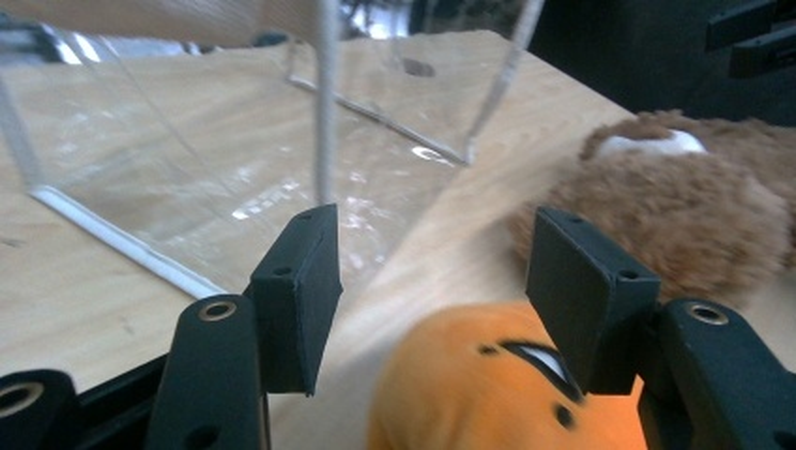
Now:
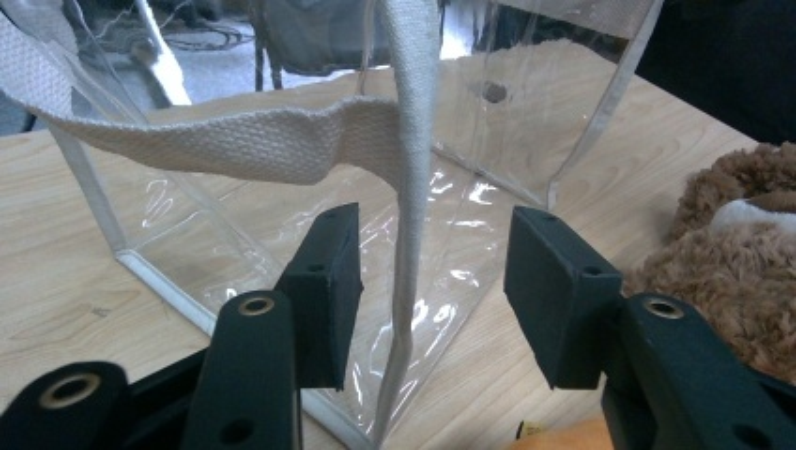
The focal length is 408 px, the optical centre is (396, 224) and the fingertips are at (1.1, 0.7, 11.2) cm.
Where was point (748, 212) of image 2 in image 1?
[621, 143]
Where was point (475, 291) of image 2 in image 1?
[401, 228]
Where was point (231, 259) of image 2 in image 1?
[161, 198]
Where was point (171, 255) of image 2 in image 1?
[95, 193]
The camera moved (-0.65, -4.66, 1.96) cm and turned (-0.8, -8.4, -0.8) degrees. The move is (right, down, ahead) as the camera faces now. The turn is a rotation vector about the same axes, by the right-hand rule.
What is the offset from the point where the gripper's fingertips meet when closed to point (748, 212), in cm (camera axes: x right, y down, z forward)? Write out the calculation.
Match in image 1: (621, 143)
Lens distortion: small
Corrected for the turn = (621, 143) rotated by (0.8, 8.4, 0.8) degrees = (709, 132)
Parallax in y = 132 - 212 = -80 px
Pixels from centre = 132 - 224 = -92 px
Depth = (focal length · move down - pixels from centre · move ahead) / parallax = (408 · (-4.66) - (-92) · 1.96) / (-80) = (-1901.28 - (-180.32)) / (-80) = -1720.96 / (-80) = 21.5 cm
Right of the camera ≈ 18.8 cm
Down from the camera ≈ -0.6 cm
From the fingertips = (right, down, depth) - fingertips = (18.8, -0.6, 21.5) - (1.1, 0.7, 11.2) = (17.7, -1.3, 10.3) cm
Between the fingers? no
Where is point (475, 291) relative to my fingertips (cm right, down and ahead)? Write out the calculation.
Match in image 1: (401, 228)
Lens distortion: small
Corrected for the turn = (401, 228) rotated by (0.8, 8.4, 0.8) degrees = (461, 223)
Parallax in y = 223 - 291 = -68 px
Pixels from centre = 223 - 224 = -1 px
Depth = (focal length · move down - pixels from centre · move ahead) / parallax = (408 · (-4.66) - (-1) · 1.96) / (-68) = (-1901.28 - (-1.96)) / (-68) = -1899.32 / (-68) = 27.9 cm
Right of the camera = (x - centre x) · depth / focal length = (475 - 396) · 27.9 / 408 = 5.4 cm
Down from the camera = (y - centre y) · depth / focal length = (291 - 224) · 27.9 / 408 = 4.6 cm
From the fingertips = (right, down, depth) - fingertips = (5.4, 4.6, 27.9) - (1.1, 0.7, 11.2) = (4.3, 3.9, 16.7) cm
Between the fingers? no
